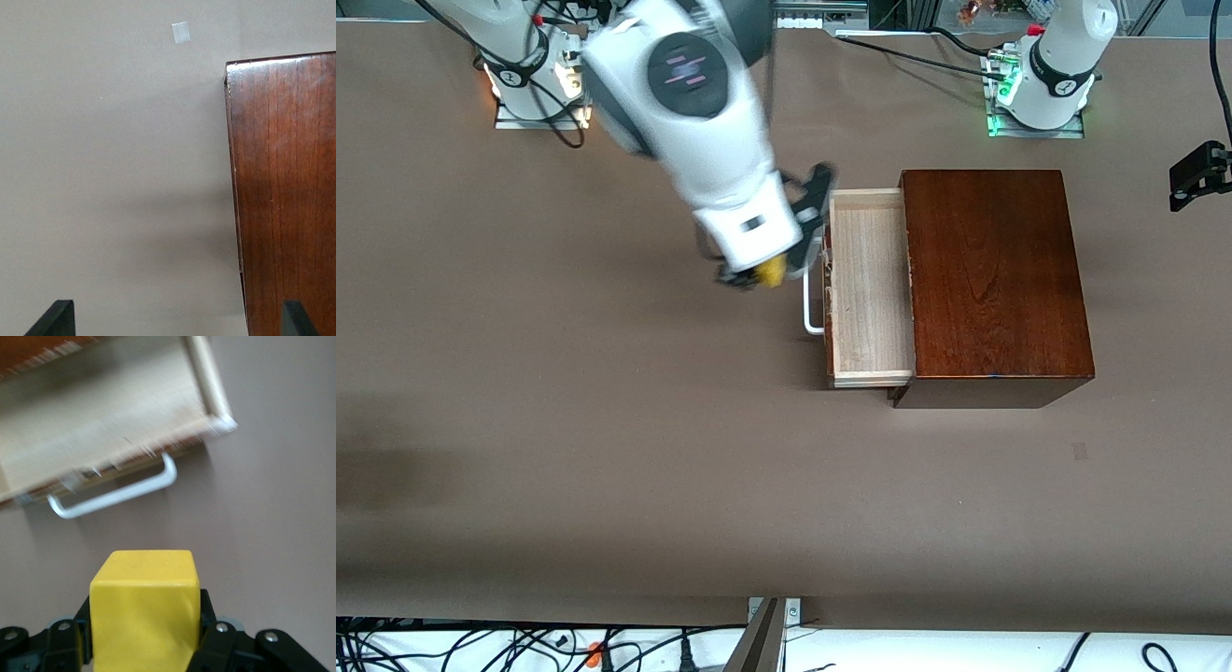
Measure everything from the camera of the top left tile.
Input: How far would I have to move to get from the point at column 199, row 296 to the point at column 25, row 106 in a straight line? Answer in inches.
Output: 17.5 inches.
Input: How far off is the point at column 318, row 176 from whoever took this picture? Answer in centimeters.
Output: 36.5 centimeters.
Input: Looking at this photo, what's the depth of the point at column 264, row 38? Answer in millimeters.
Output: 543 millimeters.
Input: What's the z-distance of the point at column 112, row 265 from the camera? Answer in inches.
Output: 25.2 inches.
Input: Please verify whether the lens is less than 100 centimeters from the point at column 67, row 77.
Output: Yes.
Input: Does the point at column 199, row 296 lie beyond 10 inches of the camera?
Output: Yes.
